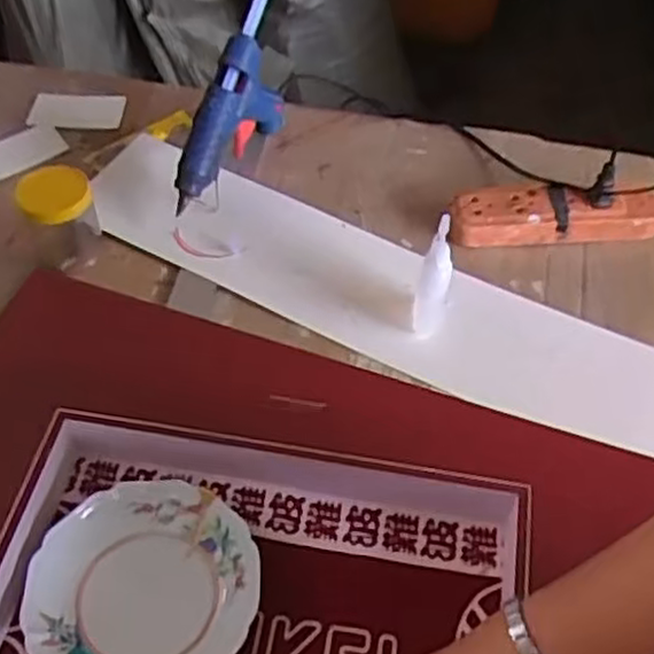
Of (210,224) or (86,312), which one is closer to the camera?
(86,312)

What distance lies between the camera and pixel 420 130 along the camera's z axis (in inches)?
34.26

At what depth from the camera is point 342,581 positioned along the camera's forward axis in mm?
552

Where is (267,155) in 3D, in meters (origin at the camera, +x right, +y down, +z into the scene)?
(-0.061, -0.178, 0.849)

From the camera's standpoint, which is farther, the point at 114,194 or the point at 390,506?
the point at 114,194

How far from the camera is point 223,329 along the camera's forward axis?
689 mm

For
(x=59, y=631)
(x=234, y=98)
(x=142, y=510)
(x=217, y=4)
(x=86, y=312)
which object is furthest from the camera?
(x=217, y=4)

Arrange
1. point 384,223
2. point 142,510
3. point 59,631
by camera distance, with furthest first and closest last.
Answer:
point 384,223
point 142,510
point 59,631

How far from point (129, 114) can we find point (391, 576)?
59.0cm

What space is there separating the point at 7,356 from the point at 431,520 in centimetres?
33.0

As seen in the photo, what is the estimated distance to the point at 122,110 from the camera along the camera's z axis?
890mm

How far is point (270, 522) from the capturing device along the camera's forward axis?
577mm

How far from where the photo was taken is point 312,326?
2.308 feet

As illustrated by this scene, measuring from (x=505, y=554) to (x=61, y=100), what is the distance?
25.93 inches

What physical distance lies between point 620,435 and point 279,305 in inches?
11.83

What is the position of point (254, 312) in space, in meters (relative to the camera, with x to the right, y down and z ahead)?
(-0.063, -0.012, 0.708)

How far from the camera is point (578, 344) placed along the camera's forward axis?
688mm

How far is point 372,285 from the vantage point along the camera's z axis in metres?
0.732

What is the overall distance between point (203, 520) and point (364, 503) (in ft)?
0.378

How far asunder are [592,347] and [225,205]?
1.175 ft

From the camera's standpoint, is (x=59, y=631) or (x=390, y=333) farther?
(x=390, y=333)

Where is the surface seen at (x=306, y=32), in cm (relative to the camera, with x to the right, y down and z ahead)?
(-4.0, -58.9, 164.1)

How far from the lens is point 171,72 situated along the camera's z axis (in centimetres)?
168.6
